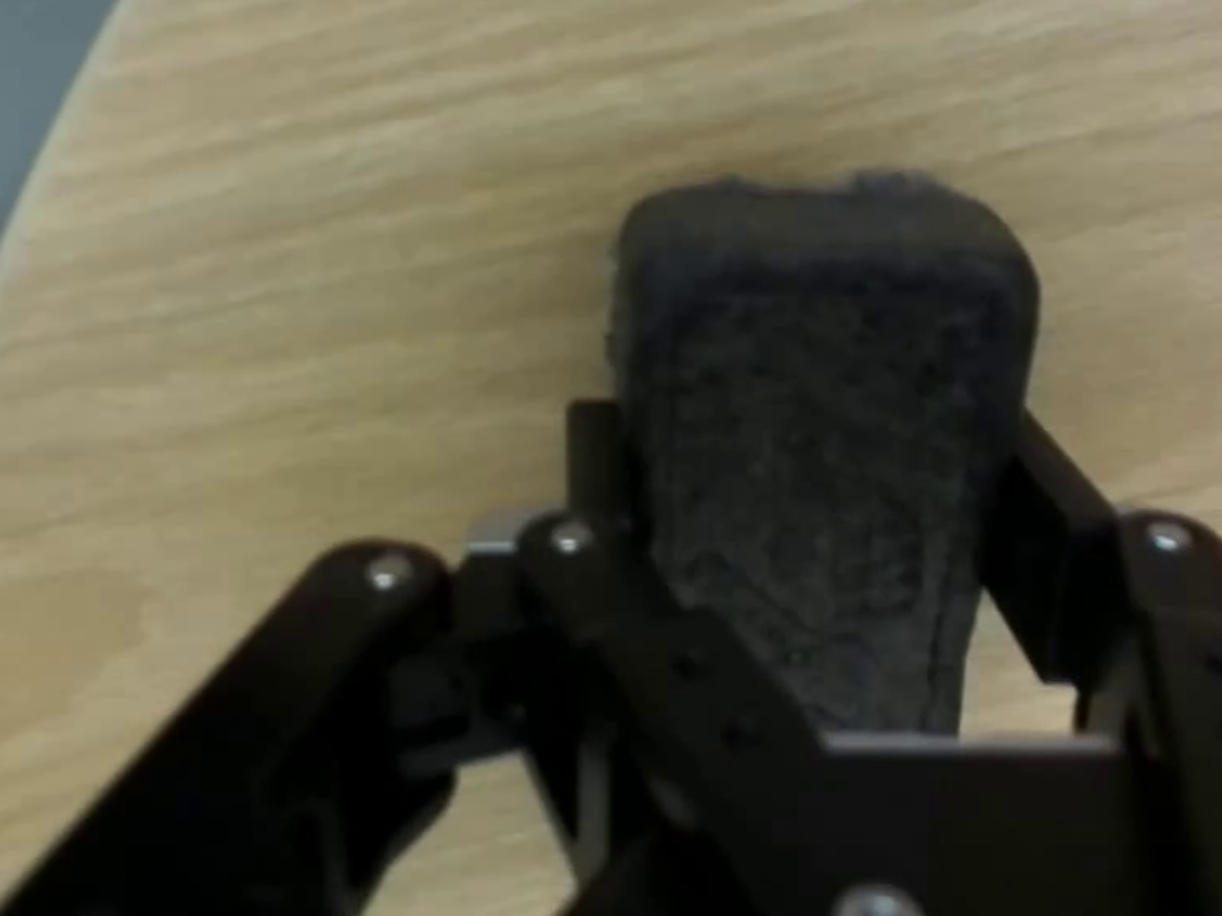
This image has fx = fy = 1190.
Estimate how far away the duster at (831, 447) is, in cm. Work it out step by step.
Actual size ≈ 4.7 cm
Opposite edges: (624, 430), (1009, 462)
Apparent size = sqrt((1009 - 624)^2 + (462 - 430)^2) = 386 px
Depth = focal length * actual size / apparent size = 1190 * 4.7 / 386 = 14.5 cm
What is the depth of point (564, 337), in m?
0.18
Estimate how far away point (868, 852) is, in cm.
7.5
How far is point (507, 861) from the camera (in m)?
0.22
